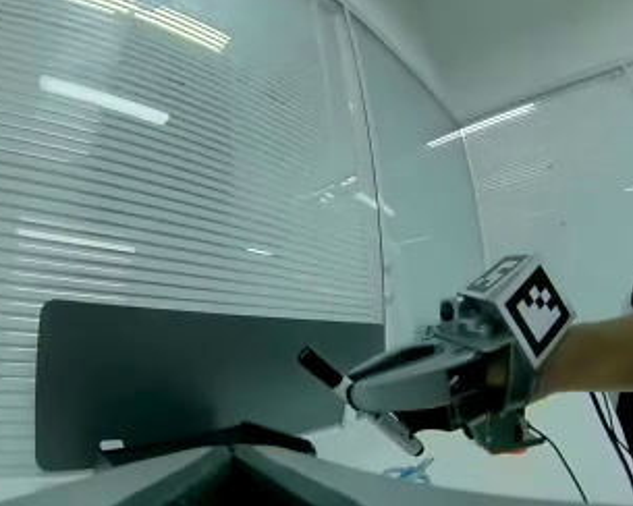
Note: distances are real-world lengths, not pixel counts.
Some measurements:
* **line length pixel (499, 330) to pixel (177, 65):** 711 mm
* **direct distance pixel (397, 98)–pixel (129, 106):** 1219 mm
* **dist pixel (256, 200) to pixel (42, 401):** 535 mm
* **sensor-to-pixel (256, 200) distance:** 657 mm
